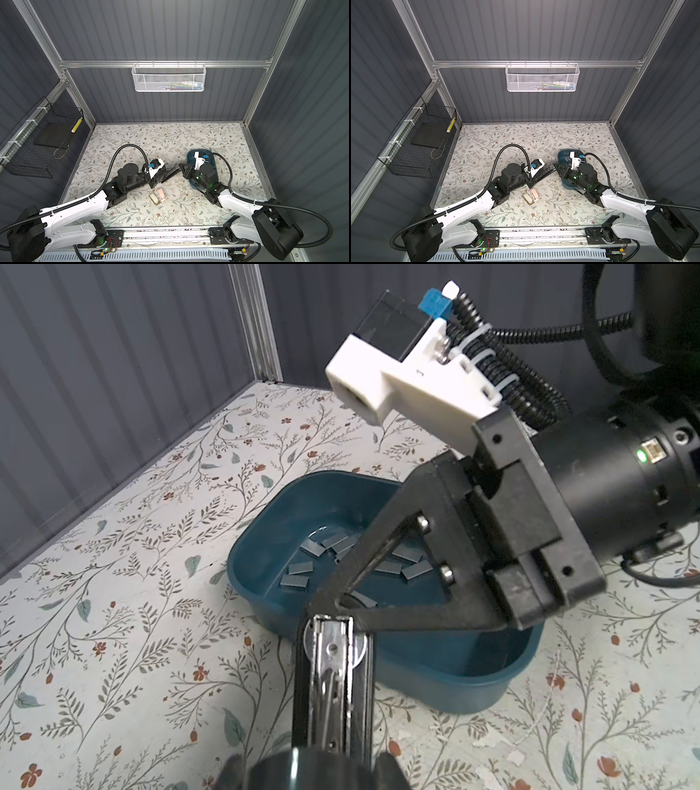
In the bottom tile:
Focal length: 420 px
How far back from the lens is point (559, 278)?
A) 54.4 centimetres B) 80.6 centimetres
A

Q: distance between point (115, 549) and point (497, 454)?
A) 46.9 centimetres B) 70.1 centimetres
A

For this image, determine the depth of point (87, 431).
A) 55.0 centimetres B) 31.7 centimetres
A

